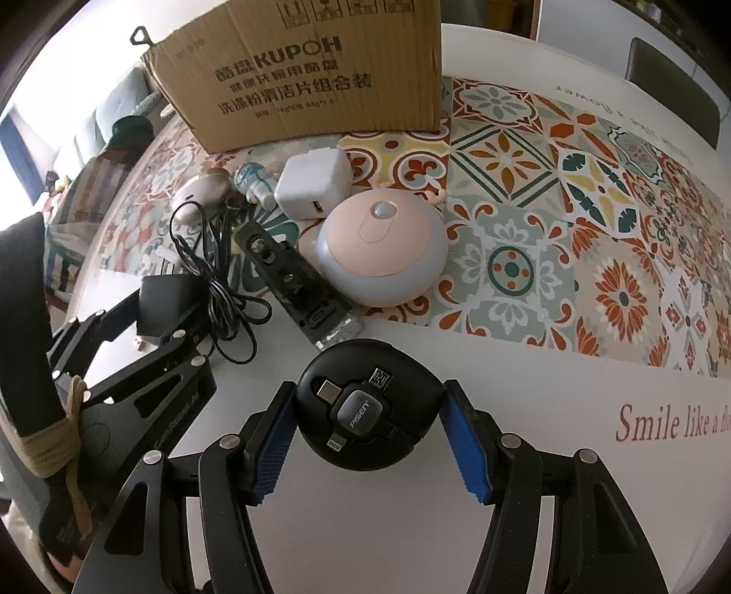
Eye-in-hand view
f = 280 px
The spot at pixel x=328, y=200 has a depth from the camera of 0.159 m.
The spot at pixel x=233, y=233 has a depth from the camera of 0.192 m.
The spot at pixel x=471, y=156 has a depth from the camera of 0.182 m.
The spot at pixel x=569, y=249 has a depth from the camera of 0.149 m.
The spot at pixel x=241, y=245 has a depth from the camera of 0.127 m.
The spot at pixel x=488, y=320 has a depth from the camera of 0.146 m.
